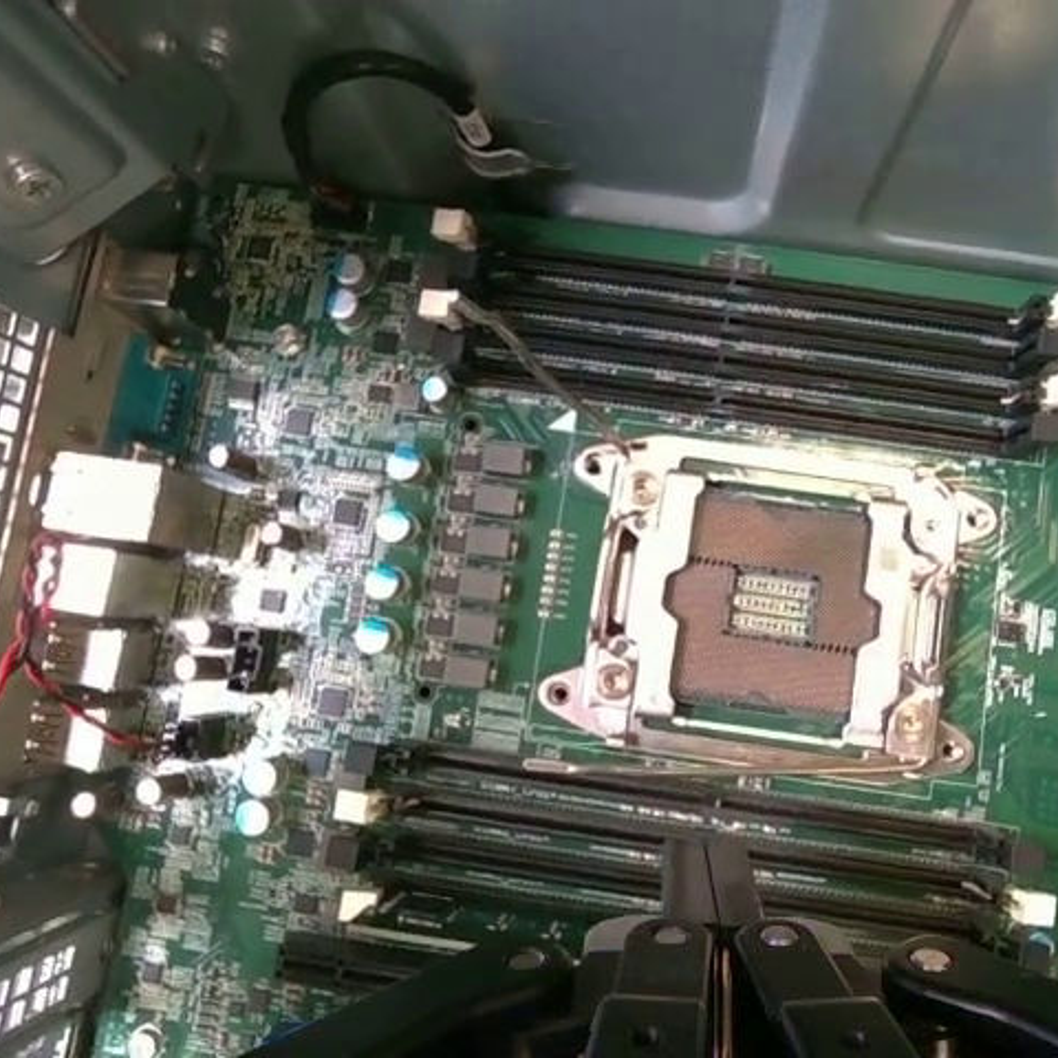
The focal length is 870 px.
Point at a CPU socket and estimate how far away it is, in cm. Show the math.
Location: (763, 607)
Opposite edges: (595, 591), (943, 627)
Size in the image = √((943 - 595)² + (627 - 591)²) = 350 px
Actual size ≈ 8.2 cm
Depth = focal length × actual size / size in the image = 870 × 8.2 / 350 = 20.4 cm
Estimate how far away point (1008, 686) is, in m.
0.206
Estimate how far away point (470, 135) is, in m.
0.196
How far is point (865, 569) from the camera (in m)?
0.208
